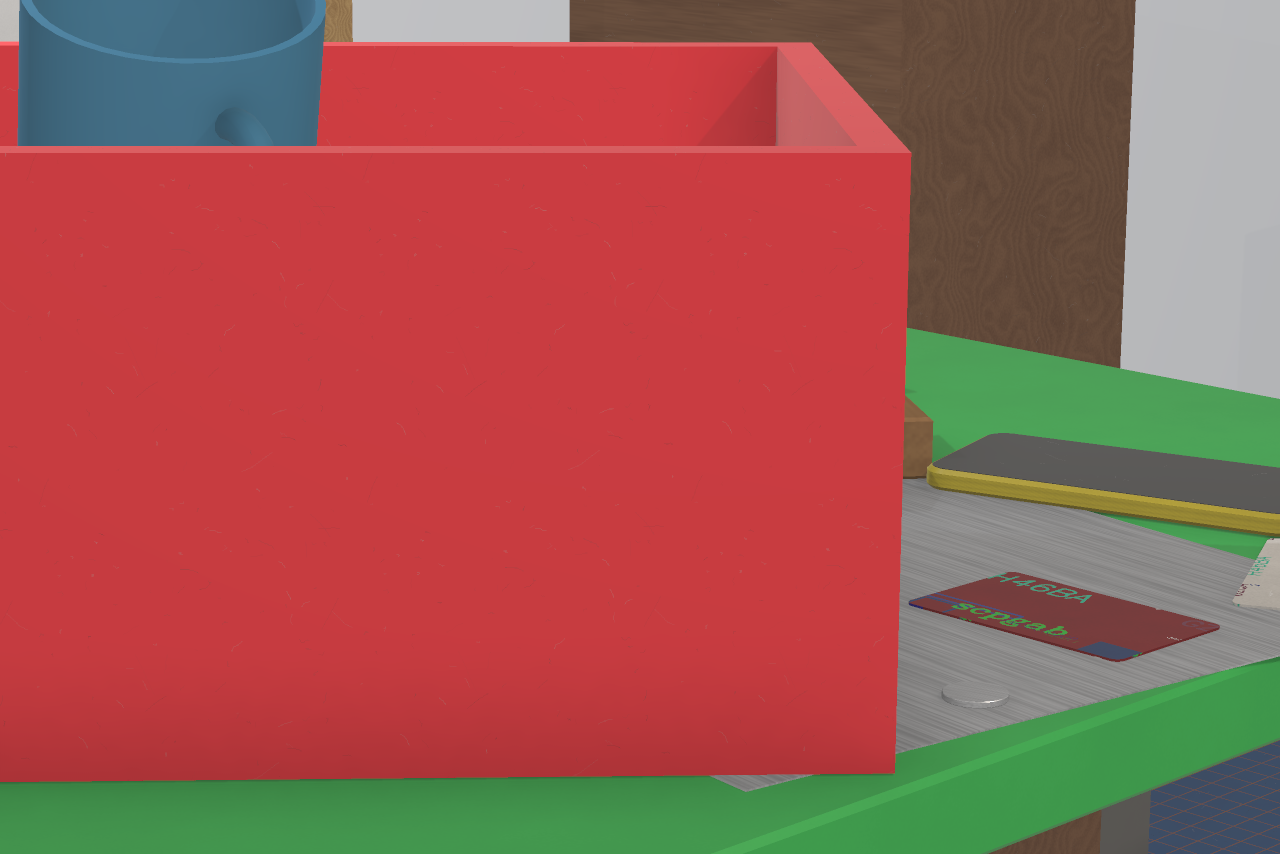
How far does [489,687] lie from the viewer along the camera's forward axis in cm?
84.9

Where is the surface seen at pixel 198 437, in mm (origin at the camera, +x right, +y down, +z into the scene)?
(-116, 3, 830)

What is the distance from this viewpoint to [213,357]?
2.706ft

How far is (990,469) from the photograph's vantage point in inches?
45.71

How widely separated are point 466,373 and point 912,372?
56.2cm

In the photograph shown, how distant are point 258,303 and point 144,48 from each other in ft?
0.60

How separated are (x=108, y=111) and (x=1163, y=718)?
354mm

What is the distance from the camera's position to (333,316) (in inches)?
32.44

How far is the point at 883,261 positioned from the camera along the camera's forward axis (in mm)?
827

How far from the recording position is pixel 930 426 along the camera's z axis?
3.855 ft

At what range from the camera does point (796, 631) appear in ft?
2.79

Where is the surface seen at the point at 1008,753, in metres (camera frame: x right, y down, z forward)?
(0.103, 0.091, 0.882)

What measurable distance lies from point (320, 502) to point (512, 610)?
5.9cm

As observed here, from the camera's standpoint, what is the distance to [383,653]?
0.84 m

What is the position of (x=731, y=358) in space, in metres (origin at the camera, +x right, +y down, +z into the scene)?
(0.024, -0.018, 0.831)

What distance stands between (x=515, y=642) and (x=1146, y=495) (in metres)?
0.35

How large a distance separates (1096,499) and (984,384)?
0.711 ft

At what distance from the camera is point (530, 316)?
0.83 meters
